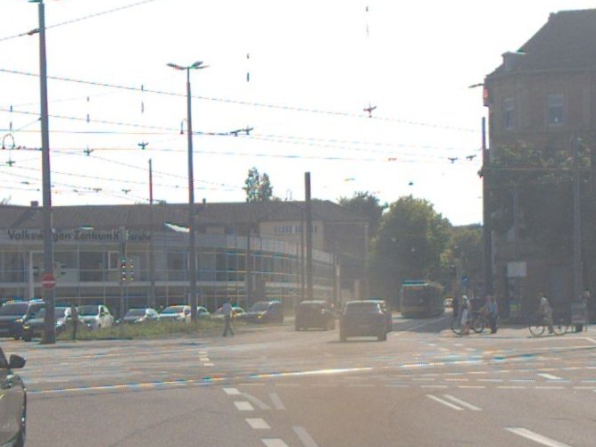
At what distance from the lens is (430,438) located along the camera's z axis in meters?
17.9

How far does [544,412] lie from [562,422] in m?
1.51

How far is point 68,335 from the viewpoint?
207 ft

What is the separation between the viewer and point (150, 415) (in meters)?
20.9

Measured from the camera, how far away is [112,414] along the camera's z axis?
68.4 feet

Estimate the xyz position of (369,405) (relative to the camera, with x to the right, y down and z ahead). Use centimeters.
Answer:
(113, 277, 2298)

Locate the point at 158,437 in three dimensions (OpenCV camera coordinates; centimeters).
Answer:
(-172, 252, 1762)

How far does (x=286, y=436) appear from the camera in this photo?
1802 centimetres

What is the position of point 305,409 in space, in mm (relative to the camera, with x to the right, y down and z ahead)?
(119, 2732, 22200)

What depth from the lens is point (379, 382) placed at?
2782 centimetres

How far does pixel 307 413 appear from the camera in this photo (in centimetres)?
2142

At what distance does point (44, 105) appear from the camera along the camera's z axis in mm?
59032

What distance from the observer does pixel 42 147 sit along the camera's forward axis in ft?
193
